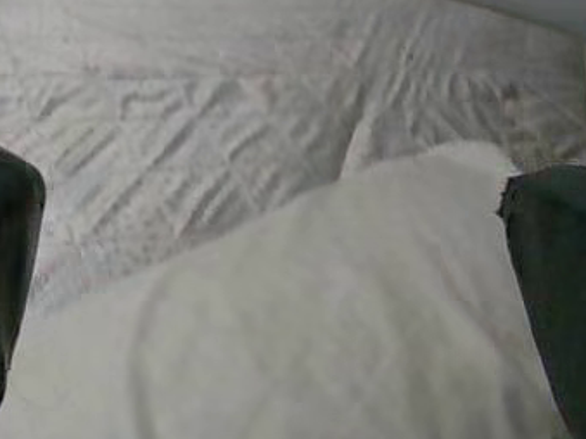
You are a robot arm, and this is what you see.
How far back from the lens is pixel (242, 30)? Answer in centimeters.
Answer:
102 cm
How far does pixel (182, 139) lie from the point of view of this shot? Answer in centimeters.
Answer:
79 cm
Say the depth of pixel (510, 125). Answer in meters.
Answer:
0.99 m
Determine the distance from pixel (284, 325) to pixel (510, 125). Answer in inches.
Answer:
26 in
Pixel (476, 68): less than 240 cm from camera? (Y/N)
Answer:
Y
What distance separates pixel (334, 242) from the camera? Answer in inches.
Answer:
19 in
